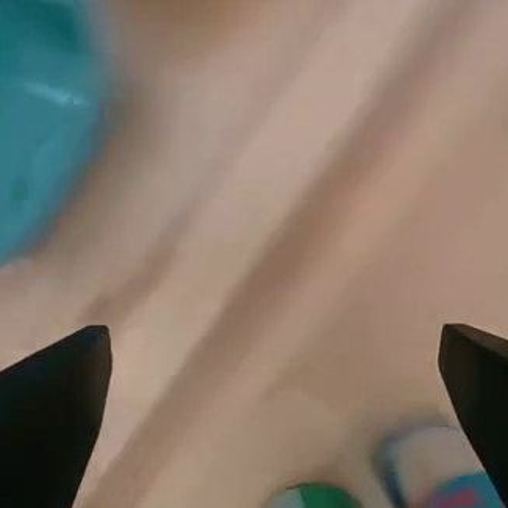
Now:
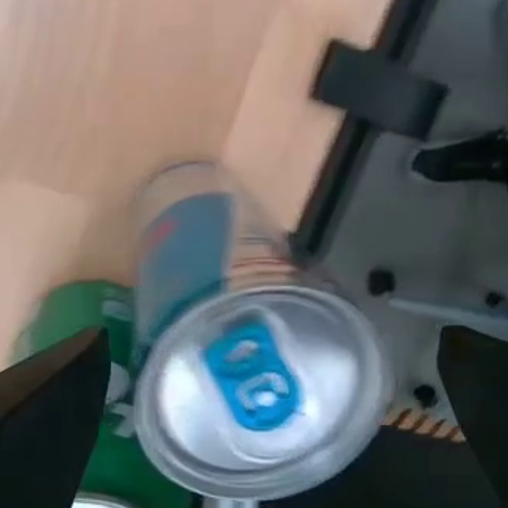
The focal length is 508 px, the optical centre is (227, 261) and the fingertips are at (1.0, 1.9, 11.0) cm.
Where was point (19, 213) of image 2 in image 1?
[299, 416]
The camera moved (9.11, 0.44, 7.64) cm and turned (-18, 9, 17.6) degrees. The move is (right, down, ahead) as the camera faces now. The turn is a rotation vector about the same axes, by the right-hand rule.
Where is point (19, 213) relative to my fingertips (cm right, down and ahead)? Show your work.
Match in image 1: (299, 416)
Lens distortion: small
Without the rotation = (299, 416) rotated by (18, -9, -17.6) degrees = (235, 238)
Parallax in x = 235 - 19 = 216 px
Pixels from centre = 235 - 227 = 8 px
Depth = (focal length × move right - pixels from centre × move ahead) / parallax = (508 × 9.11 - 8 × 7.64) / 216 = (4627.88 - 61.12) / 216 = 4566.76 / 216 = 21.1 cm
Right of the camera = (x - centre x) × depth / focal length = (19 - 227) × 21.1 / 508 = -8.6 cm
Down from the camera = (y - centre y) × depth / focal length = (213 - 261) × 21.1 / 508 = -2.0 cm
Offset = (right, down, depth) - fingertips = (-8.6, -2.0, 21.1) - (1.0, 1.9, 11.0) = (-9.6, -3.9, 10.1) cm
Between the fingers? no
